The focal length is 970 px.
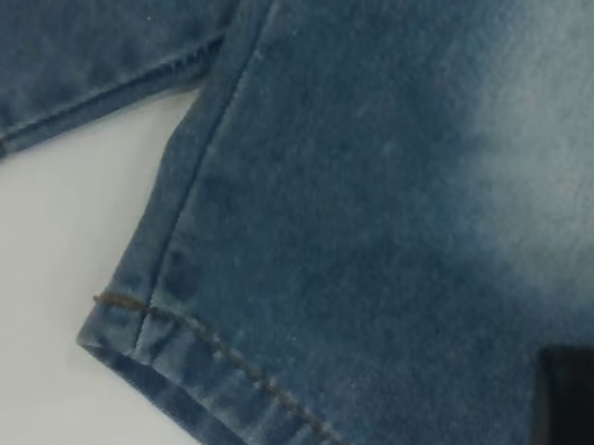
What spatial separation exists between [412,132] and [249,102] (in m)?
0.048

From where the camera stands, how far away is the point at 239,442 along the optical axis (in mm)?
287

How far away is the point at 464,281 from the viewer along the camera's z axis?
278 mm

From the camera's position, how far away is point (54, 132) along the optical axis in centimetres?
29.7

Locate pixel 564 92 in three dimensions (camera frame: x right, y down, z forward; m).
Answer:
(0.077, -0.037, 0.275)

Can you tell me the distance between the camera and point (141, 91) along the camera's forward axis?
0.293 meters

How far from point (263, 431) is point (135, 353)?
4.3cm

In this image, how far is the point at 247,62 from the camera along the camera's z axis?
28.3cm

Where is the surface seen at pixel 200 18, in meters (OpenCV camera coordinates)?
(-0.029, -0.061, 0.290)

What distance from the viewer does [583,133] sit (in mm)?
274

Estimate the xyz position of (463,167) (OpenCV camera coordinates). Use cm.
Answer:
(4.8, -1.6, 27.7)

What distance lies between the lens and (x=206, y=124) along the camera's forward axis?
28.3cm

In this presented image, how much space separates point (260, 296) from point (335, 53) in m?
0.074

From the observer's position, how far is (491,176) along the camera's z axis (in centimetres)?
27.7

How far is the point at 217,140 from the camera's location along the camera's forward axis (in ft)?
0.927

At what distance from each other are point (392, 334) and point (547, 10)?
10.4 centimetres

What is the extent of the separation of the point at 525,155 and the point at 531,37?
0.034 metres

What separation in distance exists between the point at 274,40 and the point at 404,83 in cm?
4.0
